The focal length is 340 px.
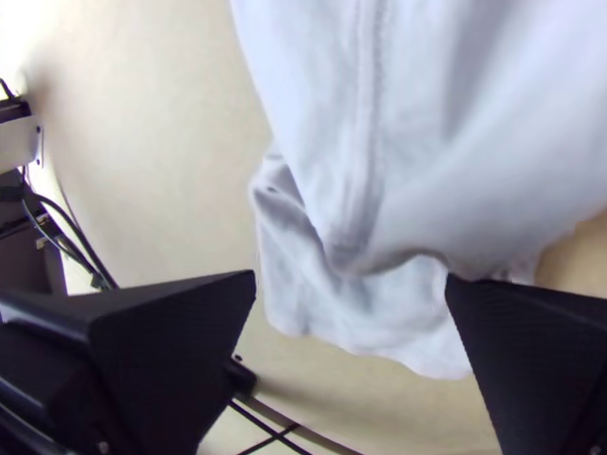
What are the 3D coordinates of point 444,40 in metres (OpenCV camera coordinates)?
(0.049, -0.066, 0.100)

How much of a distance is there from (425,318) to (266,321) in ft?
0.344

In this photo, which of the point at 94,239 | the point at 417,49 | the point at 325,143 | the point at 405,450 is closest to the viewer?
the point at 417,49

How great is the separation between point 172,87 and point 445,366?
0.723ft

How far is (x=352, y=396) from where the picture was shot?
0.715ft

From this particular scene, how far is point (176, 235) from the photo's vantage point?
219 millimetres

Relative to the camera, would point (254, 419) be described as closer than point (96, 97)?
No

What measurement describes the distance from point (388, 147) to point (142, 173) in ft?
0.551

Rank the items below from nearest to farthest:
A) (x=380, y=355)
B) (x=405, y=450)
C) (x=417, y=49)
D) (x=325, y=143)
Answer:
(x=417, y=49)
(x=325, y=143)
(x=380, y=355)
(x=405, y=450)

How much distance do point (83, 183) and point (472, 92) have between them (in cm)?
29.6

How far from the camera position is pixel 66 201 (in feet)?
0.924

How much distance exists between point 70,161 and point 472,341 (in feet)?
1.056

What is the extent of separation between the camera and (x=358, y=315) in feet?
0.558

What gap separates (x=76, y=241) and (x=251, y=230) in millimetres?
238

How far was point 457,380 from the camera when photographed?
0.177m

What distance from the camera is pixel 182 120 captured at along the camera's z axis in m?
0.180

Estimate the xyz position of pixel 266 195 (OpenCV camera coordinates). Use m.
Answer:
(-0.018, -0.015, 0.164)

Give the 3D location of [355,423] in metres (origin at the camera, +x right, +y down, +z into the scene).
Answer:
(0.035, 0.155, 0.233)

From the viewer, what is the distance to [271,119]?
0.145 metres

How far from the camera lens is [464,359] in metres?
0.160

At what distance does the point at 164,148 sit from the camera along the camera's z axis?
194 mm

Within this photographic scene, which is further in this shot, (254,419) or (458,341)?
(254,419)

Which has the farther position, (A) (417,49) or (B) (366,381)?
(B) (366,381)
